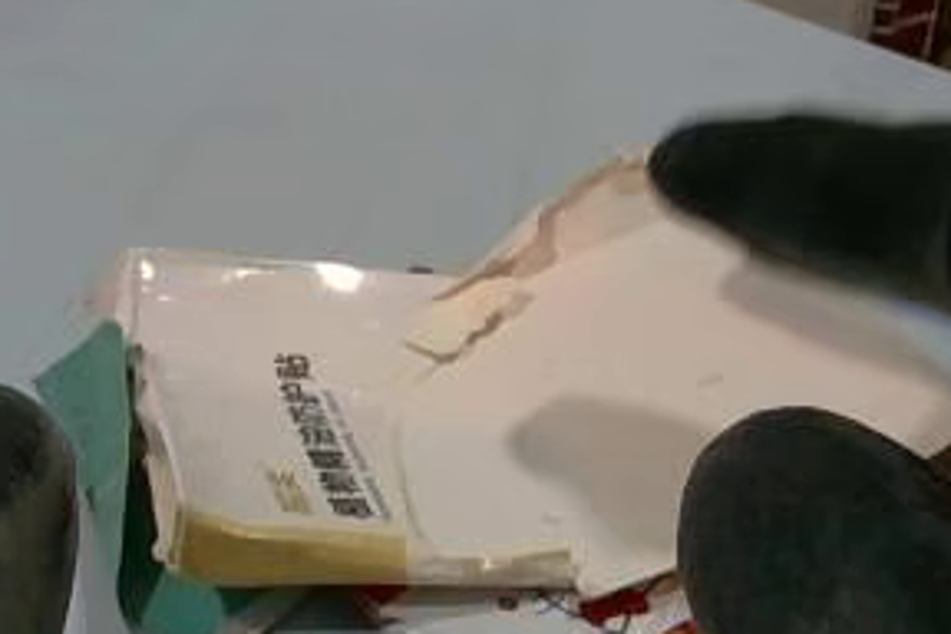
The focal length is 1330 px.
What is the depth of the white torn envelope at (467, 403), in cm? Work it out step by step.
Real size ~ 15.3 cm
Opposite edges: (146, 465), (879, 325)
Size in the image = sqrt((879 - 146)**2 + (465 - 325)**2) = 746 px
Distance from the camera = focal length * real size / size in the image = 1330 * 15.3 / 746 = 27.3 cm
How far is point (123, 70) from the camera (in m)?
0.51
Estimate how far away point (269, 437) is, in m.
0.26
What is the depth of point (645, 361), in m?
0.29
